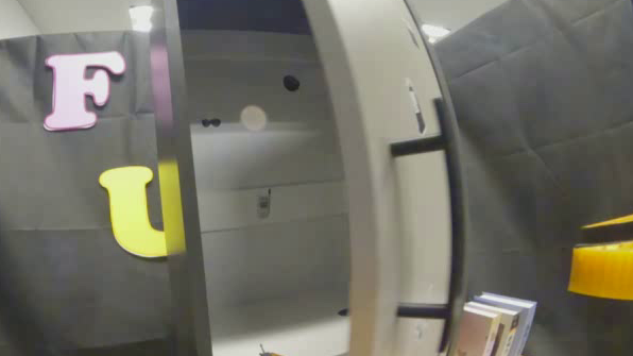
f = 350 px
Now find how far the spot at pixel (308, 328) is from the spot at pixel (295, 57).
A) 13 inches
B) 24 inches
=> B)
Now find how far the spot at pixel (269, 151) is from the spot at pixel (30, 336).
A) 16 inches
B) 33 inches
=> B)
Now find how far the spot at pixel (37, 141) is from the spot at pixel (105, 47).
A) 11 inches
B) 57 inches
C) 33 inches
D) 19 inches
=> D)
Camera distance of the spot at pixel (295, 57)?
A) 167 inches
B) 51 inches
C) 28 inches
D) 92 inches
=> C)
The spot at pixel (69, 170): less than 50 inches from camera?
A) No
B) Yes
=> B)
